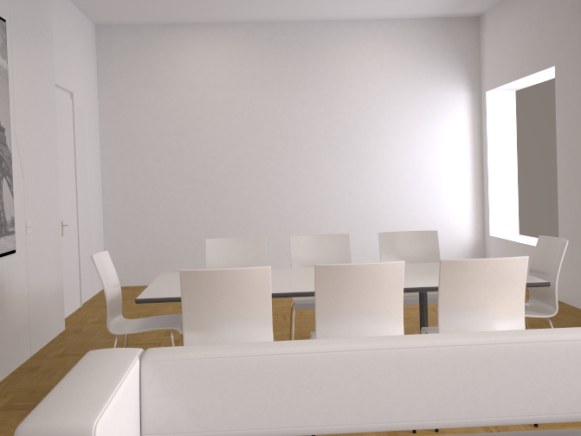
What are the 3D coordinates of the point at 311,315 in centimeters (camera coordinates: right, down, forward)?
(21, 97, 772)

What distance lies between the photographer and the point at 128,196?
10.3 metres

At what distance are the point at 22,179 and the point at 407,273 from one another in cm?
318

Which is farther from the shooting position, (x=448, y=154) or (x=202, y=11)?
(x=448, y=154)

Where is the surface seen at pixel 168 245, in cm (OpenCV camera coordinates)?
(-165, 37, 1036)

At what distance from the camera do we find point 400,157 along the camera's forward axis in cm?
1046

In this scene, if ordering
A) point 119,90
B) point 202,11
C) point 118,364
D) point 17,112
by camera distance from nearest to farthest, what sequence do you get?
point 118,364, point 17,112, point 202,11, point 119,90

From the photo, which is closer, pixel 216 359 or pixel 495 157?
pixel 216 359

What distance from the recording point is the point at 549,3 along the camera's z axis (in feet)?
26.2

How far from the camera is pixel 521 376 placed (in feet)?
7.79

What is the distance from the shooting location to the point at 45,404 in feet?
6.11

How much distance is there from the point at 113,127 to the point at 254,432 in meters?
8.44

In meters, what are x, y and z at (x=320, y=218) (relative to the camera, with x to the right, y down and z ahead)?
(0.41, 0.00, 10.44)

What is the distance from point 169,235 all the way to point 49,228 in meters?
3.45

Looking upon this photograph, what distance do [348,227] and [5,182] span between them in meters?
5.62

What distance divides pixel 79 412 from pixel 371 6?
850 centimetres

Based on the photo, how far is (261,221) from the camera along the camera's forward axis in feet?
34.1

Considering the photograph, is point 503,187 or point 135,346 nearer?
point 135,346

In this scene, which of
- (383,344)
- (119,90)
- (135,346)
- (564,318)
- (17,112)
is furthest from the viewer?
(119,90)

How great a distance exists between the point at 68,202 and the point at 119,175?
2.02 metres

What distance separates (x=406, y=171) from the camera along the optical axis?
10.5 m

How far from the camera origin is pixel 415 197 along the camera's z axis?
10.5 metres

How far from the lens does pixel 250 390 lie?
91.8 inches
